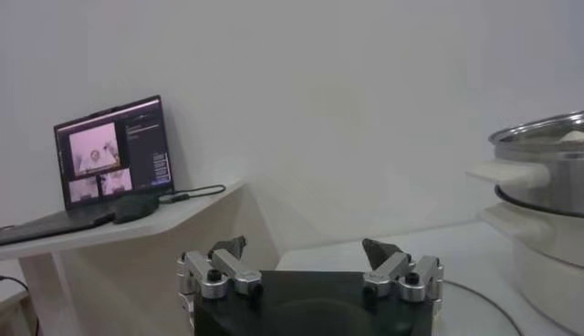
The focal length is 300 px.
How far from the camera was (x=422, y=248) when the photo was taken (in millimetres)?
600

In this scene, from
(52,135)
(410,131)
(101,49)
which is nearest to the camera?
(410,131)

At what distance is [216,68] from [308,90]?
0.798ft

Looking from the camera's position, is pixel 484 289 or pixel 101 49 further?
pixel 101 49

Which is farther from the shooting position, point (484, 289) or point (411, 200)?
point (411, 200)

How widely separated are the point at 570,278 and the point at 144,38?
37.42 inches

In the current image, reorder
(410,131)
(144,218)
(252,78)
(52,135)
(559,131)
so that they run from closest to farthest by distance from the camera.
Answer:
(559,131)
(144,218)
(410,131)
(252,78)
(52,135)

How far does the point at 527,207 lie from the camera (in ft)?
1.10

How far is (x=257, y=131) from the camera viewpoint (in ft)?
2.46

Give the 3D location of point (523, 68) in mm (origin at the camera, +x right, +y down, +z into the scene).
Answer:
(465, -203, 601)

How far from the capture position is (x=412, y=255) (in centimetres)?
58.1

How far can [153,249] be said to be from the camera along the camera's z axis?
0.86 m

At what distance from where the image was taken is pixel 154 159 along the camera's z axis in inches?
30.41

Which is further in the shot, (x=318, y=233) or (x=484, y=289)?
(x=318, y=233)

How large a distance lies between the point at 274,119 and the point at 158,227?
0.38m

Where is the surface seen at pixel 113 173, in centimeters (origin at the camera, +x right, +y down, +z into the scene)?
(-48.5, 1.0, 80.3)

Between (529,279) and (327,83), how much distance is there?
1.690 feet

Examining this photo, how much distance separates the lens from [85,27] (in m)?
0.82

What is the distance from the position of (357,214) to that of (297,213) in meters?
0.15

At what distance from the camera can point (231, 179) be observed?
2.577ft

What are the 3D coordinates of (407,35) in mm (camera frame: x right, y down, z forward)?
(245, -289, 642)

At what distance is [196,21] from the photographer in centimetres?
74.5

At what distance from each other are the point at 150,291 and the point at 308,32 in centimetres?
84.1
